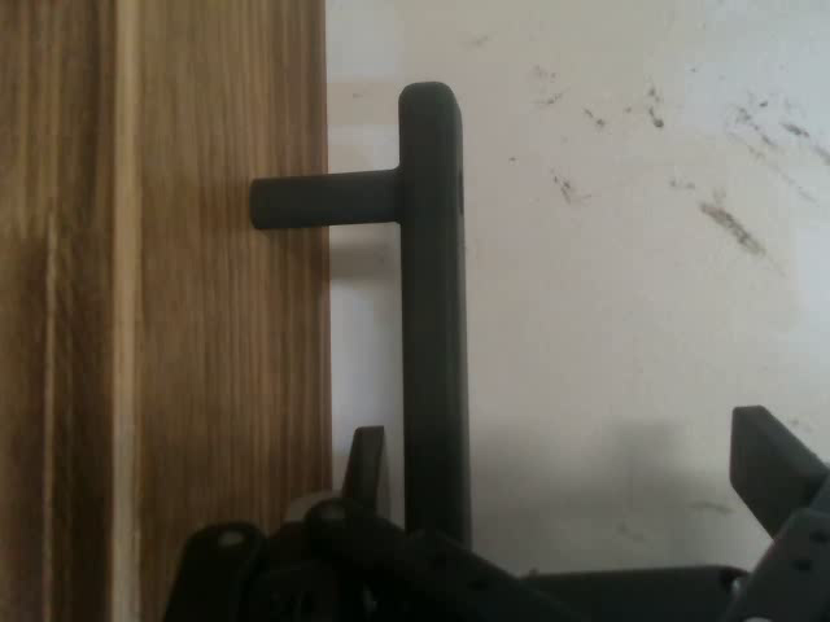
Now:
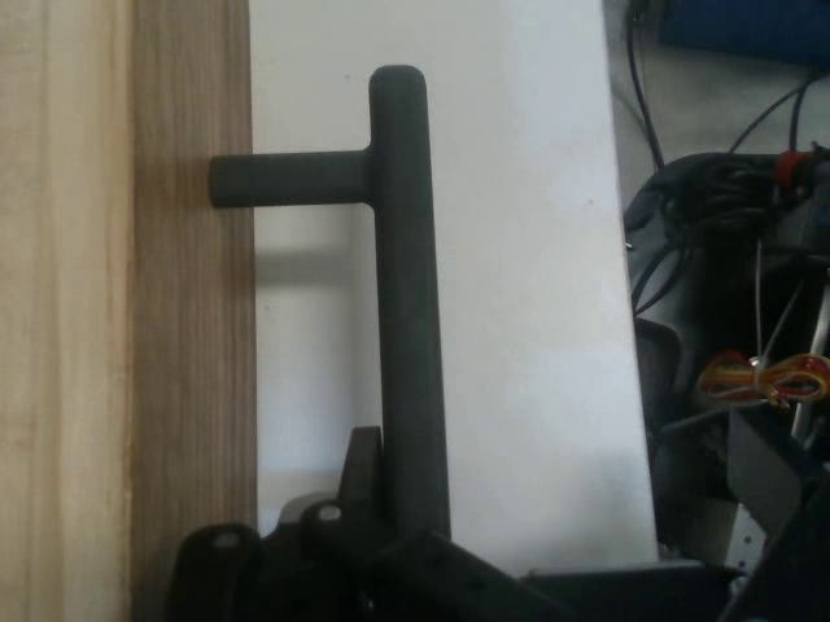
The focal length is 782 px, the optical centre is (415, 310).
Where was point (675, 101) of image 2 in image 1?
out of view
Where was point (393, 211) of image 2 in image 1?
moved
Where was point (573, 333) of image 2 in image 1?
out of view
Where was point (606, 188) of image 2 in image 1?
out of view
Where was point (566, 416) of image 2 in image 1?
out of view
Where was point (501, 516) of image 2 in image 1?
out of view
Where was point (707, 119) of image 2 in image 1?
out of view
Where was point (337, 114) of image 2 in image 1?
out of view
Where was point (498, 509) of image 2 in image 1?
out of view
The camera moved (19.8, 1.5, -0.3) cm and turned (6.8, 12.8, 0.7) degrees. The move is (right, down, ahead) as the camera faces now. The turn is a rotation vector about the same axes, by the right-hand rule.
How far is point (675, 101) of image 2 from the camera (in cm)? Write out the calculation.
In image 1: out of view, so can't triangulate
Depth ≈ 74.7 cm
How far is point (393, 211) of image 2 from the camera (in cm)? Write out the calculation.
In image 1: it moved, so can't triangulate
Depth ≈ 16.2 cm
